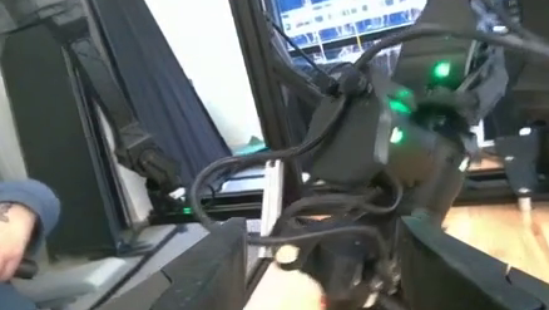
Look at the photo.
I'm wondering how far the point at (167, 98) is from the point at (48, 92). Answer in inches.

27.8 in

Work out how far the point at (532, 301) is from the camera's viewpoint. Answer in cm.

6.0 cm

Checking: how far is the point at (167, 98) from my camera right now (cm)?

278.7 cm

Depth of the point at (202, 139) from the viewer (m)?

3.097 m

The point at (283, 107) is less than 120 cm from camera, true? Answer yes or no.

yes

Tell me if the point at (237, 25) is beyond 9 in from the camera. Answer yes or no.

yes

